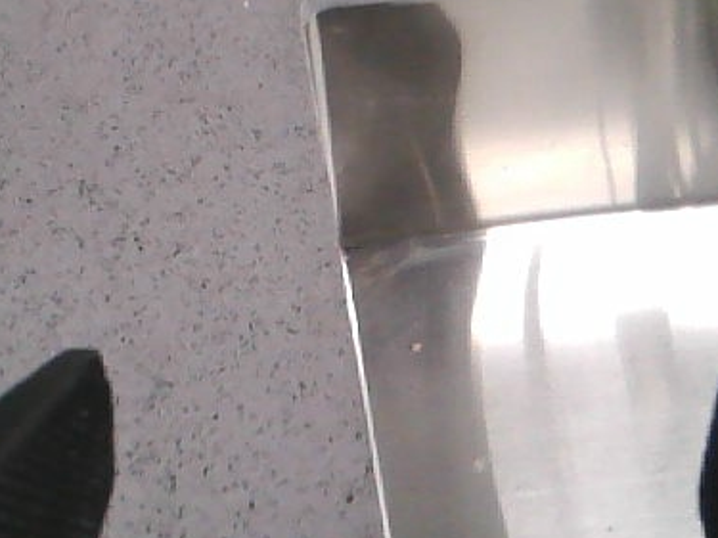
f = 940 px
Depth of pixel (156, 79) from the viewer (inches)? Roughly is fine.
15 inches
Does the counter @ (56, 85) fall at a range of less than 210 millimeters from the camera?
no
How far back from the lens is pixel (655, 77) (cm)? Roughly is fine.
51 centimeters
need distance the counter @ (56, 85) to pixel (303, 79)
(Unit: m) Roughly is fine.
0.10 meters
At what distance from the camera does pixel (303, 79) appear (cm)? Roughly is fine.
38 centimeters
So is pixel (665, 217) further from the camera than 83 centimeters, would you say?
no
